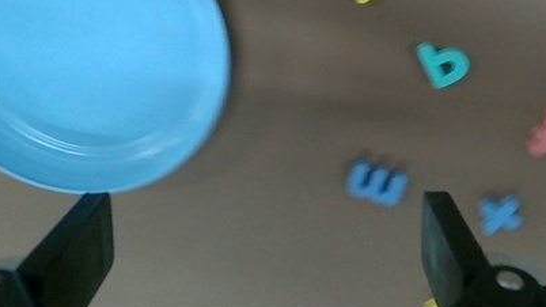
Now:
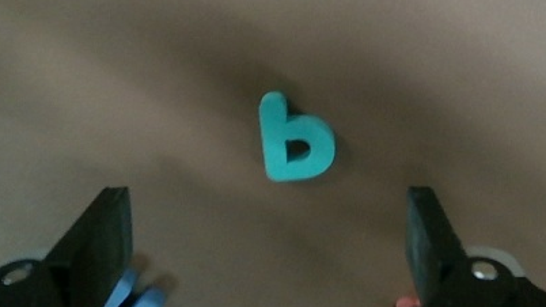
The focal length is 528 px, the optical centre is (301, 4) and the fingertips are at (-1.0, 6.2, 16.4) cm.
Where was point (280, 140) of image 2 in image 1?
[436, 66]
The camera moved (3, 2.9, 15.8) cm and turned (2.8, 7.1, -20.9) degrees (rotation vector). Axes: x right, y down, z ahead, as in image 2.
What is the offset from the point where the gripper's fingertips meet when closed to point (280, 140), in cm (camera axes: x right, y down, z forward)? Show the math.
Match in image 1: (436, 66)
Lens distortion: small
Corrected for the turn = (436, 66) rotated by (-2.8, -7.1, 20.9) degrees = (335, 122)
Parallax in x = 335 - 280 = 55 px
Pixels from centre = 335 - 301 = 34 px
Depth = (focal length · move right - pixels from centre · move ahead) / parallax = (528 · 3 - 34 · 15.8) / 55 = (1584 - 537.2) / 55 = 1046.8 / 55 = 19.0 cm
Right of the camera = (x - centre x) · depth / focal length = (280 - 301) · 19.0 / 528 = -0.8 cm
Down from the camera = (y - centre y) · depth / focal length = (140 - 4) · 19.0 / 528 = 4.9 cm
From the fingertips = (right, down, depth) - fingertips = (-0.8, 4.9, 19.0) - (-1.0, 6.2, 16.4) = (0.2, -1.3, 2.6) cm
Between the fingers? no
